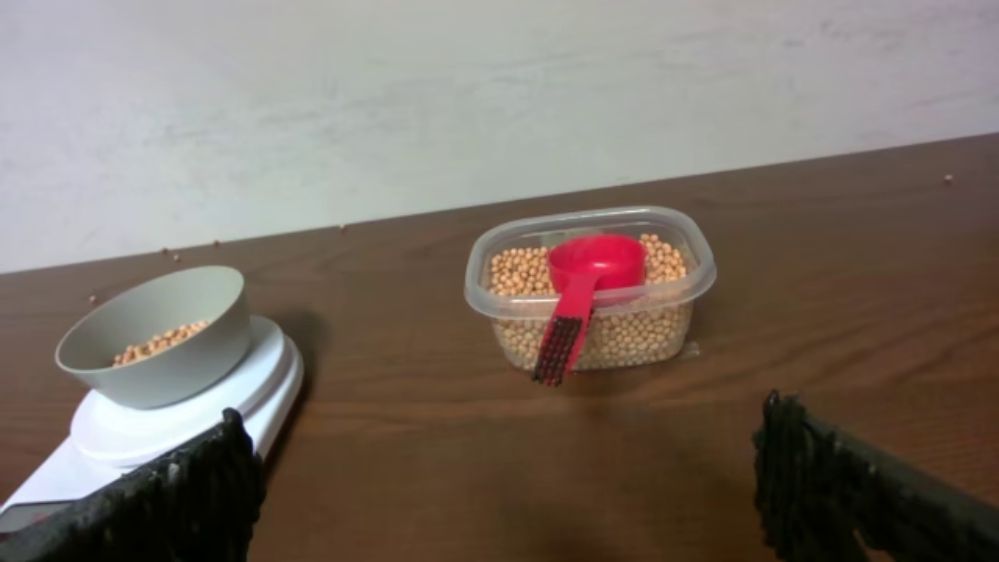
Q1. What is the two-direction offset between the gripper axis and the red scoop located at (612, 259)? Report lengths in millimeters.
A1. 78 millimeters to the right, 60 millimeters down

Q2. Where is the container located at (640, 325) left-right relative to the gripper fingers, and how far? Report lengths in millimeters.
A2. 89 millimeters to the right

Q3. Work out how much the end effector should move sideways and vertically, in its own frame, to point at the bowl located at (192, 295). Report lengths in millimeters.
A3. 240 millimeters to the left, 106 millimeters down

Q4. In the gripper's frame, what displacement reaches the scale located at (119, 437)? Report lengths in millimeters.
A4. 236 millimeters to the left, 150 millimeters down, 171 millimeters forward

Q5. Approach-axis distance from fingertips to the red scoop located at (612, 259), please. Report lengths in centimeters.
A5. 24.7 centimeters

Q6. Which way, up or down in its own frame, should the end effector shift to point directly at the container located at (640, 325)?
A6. down

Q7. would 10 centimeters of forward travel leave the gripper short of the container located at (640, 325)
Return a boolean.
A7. true

